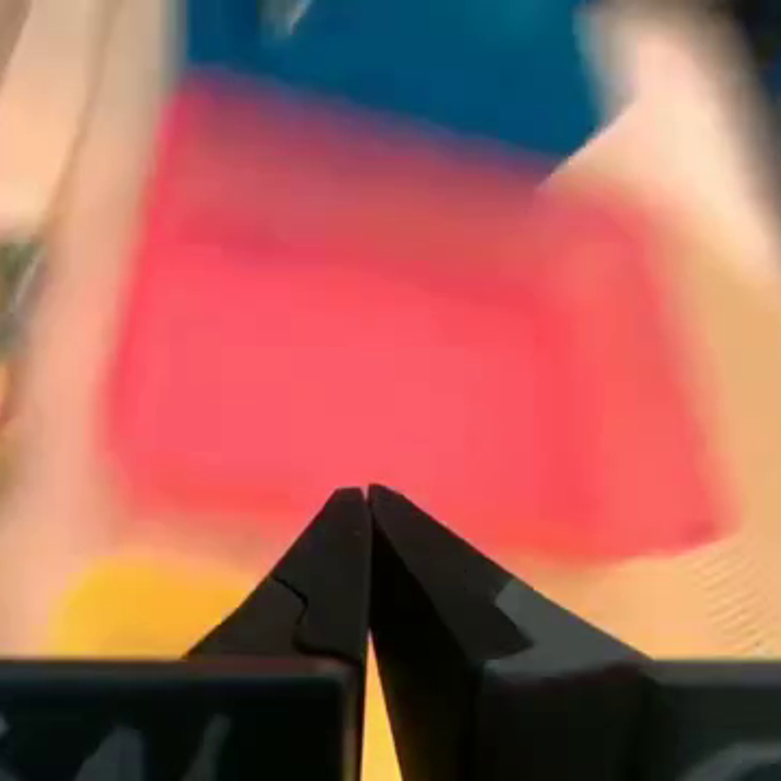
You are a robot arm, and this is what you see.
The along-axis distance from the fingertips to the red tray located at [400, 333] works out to 25.2 cm.
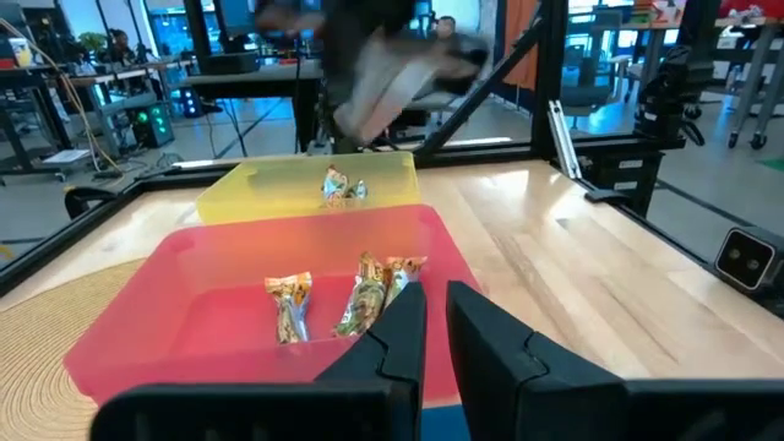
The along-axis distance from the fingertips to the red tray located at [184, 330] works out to 19.5 cm.
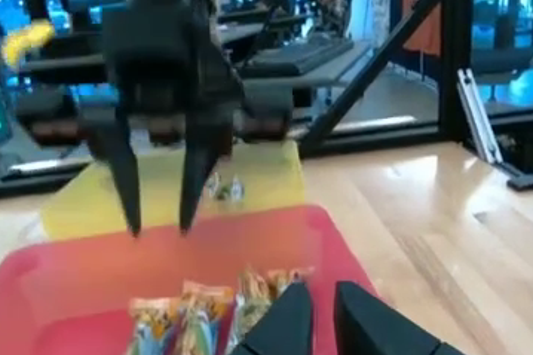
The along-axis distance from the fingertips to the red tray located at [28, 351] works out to 20.8 cm.
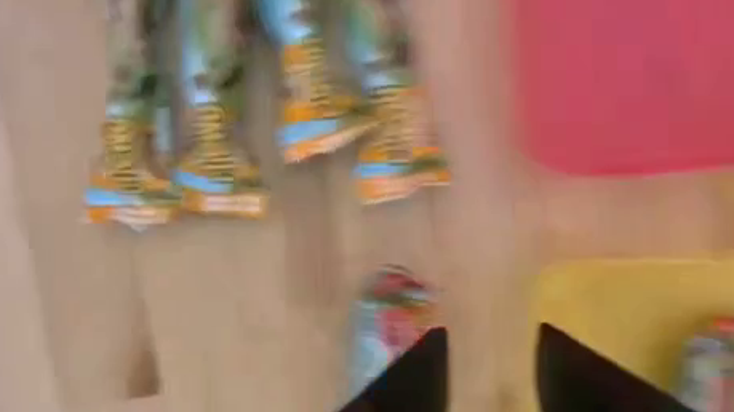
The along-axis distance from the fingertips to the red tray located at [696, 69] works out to 18.0 cm.
